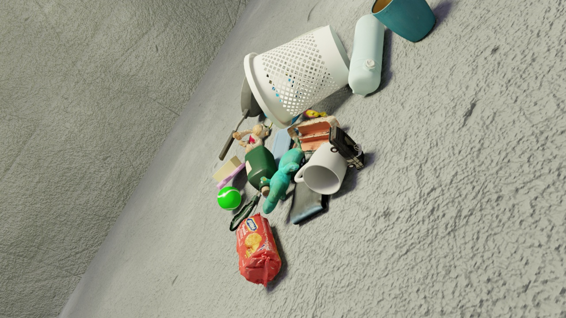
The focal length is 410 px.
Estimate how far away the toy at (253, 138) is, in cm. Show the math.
Edge pixels: (238, 143), (269, 127)
Real size across the view ~ 10.1 cm
Apparent size = sqrt((269 - 238)**2 + (143 - 127)**2) = 35 px
Distance from the camera = focal length * real size / apparent size = 410 * 10.1 / 35 = 118.3 cm
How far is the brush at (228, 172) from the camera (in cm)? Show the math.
Edge pixels: (217, 188), (244, 162)
Real size across the view ~ 10.4 cm
Apparent size = sqrt((244 - 217)**2 + (188 - 162)**2) = 37 px
Distance from the camera = focal length * real size / apparent size = 410 * 10.4 / 37 = 115.2 cm
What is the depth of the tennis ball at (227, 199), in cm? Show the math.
Edge pixels: (217, 198), (241, 198)
Real size across the view ~ 6.7 cm
Apparent size = 241 - 217 = 24 px
Distance from the camera = focal length * real size / apparent size = 410 * 6.7 / 24 = 114.5 cm
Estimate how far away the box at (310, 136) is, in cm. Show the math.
Edge pixels: (300, 145), (337, 120)
Real size across the view ~ 10.0 cm
Apparent size = sqrt((337 - 300)**2 + (145 - 120)**2) = 45 px
Distance from the camera = focal length * real size / apparent size = 410 * 10.0 / 45 = 91.1 cm
